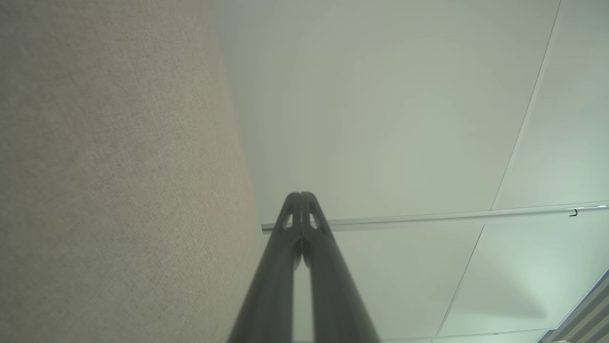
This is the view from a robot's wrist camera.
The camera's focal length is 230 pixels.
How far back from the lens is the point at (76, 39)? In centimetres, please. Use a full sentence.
From where the picture was taken, the point at (76, 39) is about 13.7 centimetres away.
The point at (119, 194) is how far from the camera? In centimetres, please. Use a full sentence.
In camera coordinates, the point at (119, 194) has a depth of 16.7 centimetres.
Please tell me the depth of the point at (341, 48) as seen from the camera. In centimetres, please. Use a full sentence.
Along the camera's viewing axis, the point at (341, 48) is 69.2 centimetres out.
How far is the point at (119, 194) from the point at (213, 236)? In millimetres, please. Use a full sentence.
From the point at (119, 194) to the point at (213, 236) it is 147 millimetres.
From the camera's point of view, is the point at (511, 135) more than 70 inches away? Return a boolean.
false
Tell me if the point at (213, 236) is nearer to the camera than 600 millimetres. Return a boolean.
true
